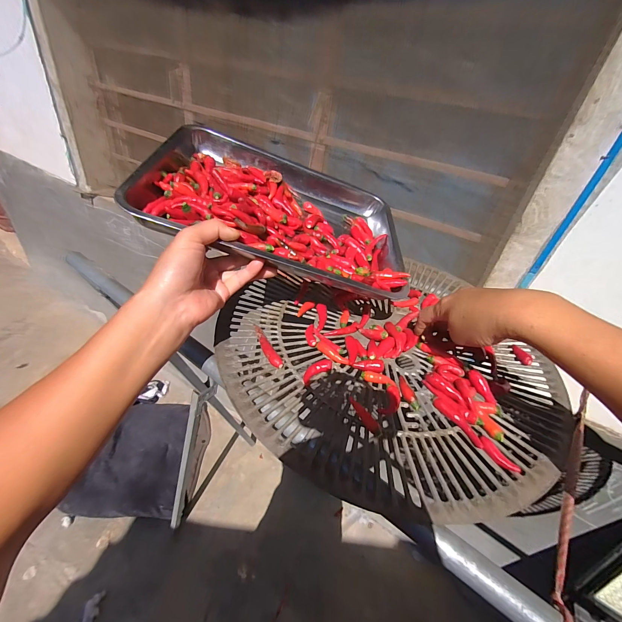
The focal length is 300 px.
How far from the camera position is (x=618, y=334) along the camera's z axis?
21.8 centimetres

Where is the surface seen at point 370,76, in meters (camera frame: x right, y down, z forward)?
(0.137, -0.544, 0.692)

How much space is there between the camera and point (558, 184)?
1.856 feet

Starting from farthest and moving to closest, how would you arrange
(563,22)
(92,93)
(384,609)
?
(92,93)
(384,609)
(563,22)

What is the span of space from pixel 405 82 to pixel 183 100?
2.797 feet

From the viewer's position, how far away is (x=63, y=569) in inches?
44.90

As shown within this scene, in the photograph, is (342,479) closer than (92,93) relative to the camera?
Yes

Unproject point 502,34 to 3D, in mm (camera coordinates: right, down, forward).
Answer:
(327, -473, 512)

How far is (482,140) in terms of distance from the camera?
25.01 inches

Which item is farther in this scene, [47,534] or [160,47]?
[47,534]

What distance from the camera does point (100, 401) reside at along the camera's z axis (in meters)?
0.23

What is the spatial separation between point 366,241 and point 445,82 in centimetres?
41.8

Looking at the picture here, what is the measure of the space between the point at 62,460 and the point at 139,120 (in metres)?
1.38

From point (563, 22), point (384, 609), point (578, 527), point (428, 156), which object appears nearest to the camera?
point (563, 22)

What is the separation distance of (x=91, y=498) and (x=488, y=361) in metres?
1.70

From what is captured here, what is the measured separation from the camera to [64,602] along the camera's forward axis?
1.08 m

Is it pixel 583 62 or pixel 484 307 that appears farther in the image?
pixel 583 62

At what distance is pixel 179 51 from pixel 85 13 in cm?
44.3

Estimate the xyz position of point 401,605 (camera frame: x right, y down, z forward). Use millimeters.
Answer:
(350, 1142, 1161)

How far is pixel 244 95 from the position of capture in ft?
2.88

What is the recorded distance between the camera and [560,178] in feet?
1.84

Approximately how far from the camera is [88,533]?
1256mm

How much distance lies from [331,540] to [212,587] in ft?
1.61
